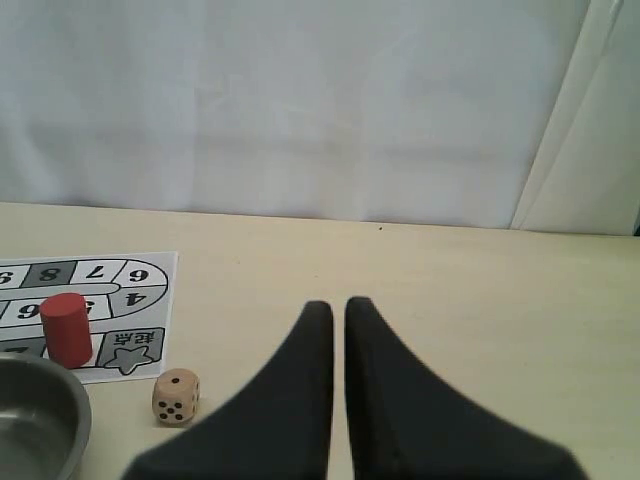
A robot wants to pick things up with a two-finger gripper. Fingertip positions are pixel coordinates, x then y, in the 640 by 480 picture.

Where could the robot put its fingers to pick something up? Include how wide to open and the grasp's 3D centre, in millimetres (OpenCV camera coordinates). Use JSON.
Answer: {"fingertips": [[144, 403], [210, 409]], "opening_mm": 51, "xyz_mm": [-108, 142, 378]}

